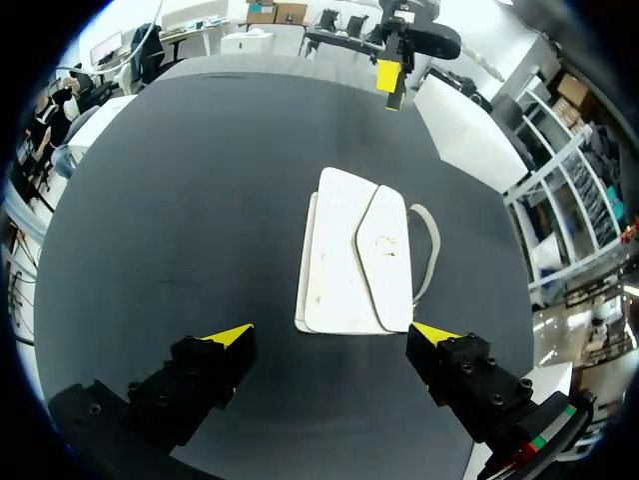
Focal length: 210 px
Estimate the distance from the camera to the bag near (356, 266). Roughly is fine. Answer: The camera is 224 mm from the bag near (356, 266).
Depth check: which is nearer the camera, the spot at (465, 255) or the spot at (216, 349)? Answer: The nearer one is the spot at (216, 349).
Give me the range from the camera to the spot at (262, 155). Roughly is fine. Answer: Depth: 323 mm.
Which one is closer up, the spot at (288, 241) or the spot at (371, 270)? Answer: It's the spot at (371, 270).
